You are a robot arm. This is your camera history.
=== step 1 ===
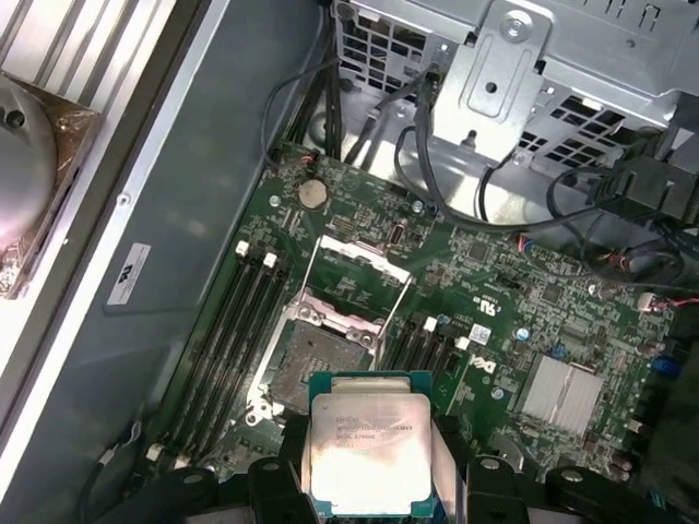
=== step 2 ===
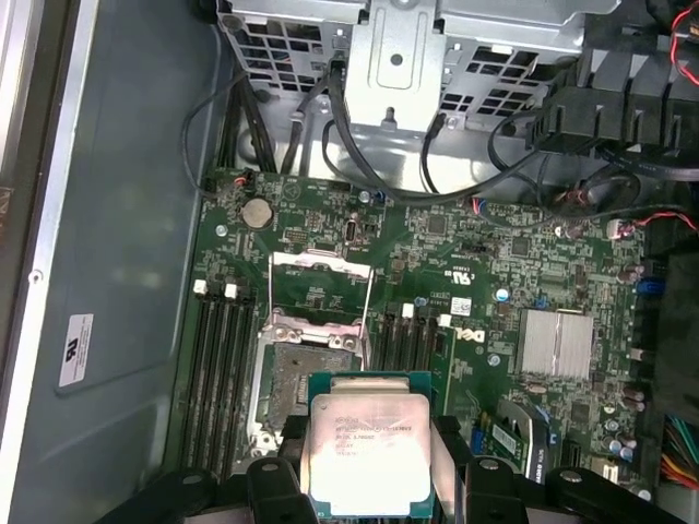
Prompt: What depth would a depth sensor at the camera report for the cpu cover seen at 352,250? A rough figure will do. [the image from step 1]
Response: About 30 cm.

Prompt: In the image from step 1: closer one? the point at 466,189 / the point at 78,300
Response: The point at 78,300.

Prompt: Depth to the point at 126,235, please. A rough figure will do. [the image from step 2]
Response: About 21 cm.

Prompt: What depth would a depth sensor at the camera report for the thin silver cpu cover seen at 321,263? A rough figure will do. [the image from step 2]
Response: About 30 cm.

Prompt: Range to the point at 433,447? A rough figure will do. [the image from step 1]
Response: About 15 cm.

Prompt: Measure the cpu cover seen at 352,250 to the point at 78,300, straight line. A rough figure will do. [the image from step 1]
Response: About 18 cm.

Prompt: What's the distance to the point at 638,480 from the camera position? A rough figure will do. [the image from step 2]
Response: About 28 cm.

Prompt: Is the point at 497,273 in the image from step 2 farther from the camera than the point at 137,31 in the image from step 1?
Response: No.

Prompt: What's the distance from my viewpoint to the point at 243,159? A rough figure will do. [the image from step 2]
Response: About 32 cm.

